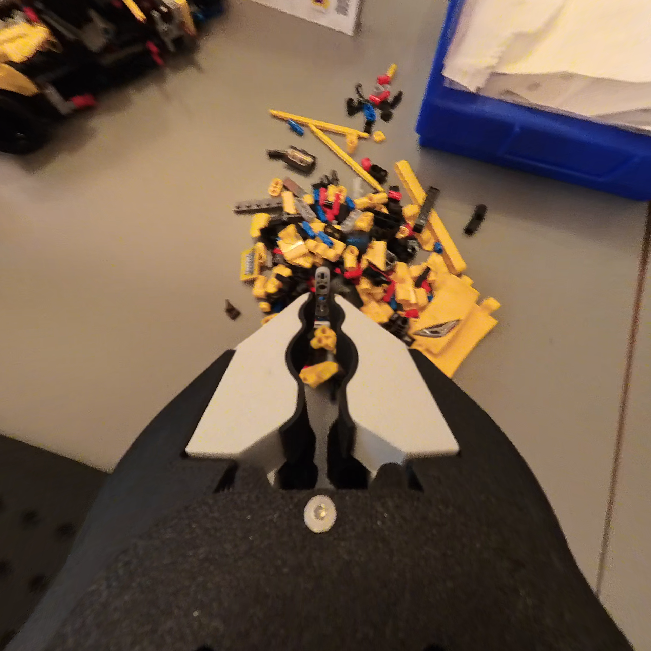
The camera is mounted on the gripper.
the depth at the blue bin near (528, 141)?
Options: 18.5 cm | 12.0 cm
18.5 cm
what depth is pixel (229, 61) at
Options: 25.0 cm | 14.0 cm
25.0 cm
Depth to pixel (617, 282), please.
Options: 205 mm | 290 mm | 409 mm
205 mm
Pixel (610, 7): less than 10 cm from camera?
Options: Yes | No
No
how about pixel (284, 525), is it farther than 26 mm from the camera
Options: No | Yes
Yes
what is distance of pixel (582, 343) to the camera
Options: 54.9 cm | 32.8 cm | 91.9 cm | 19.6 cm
19.6 cm
